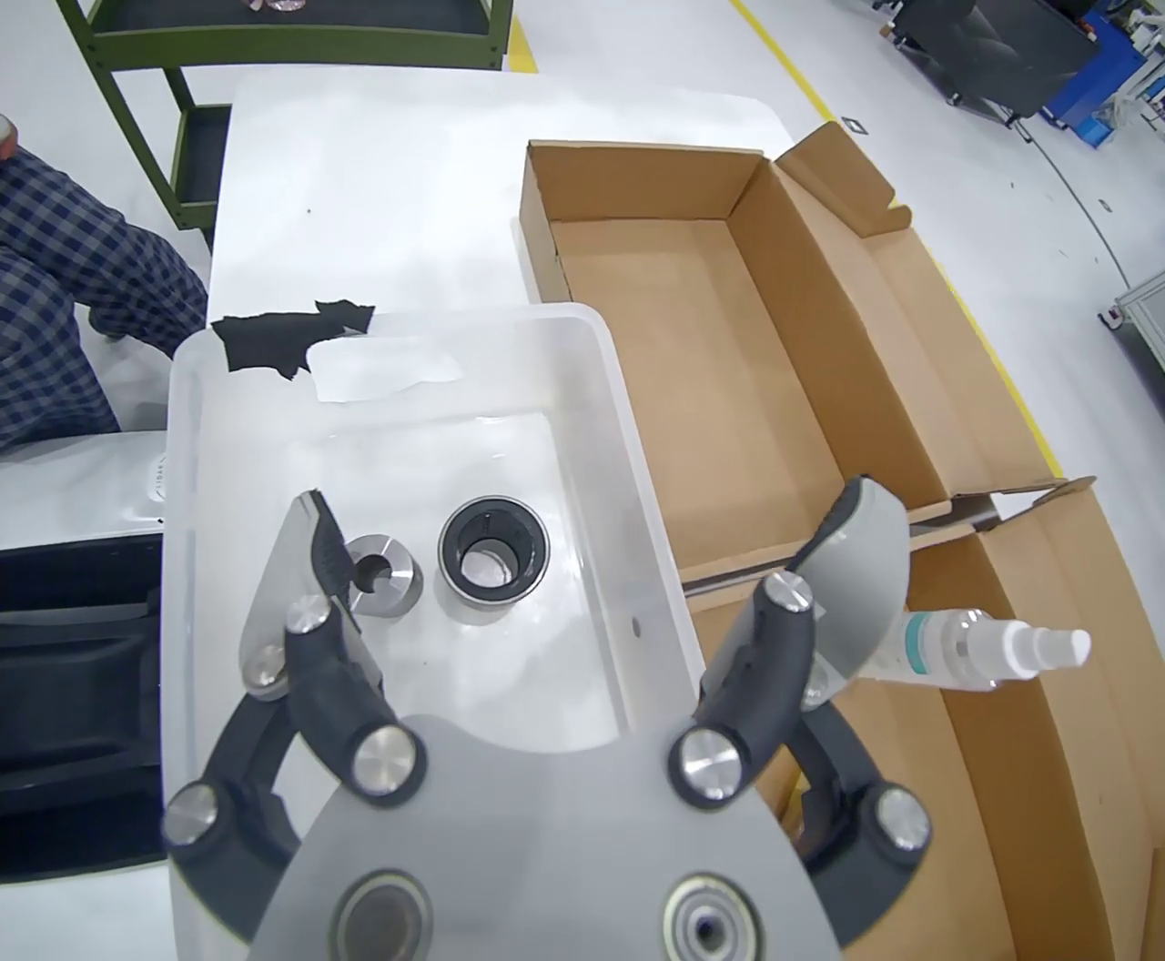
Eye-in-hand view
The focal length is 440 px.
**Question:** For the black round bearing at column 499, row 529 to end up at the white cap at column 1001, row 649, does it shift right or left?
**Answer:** Right.

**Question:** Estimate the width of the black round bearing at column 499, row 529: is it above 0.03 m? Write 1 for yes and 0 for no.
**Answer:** 1

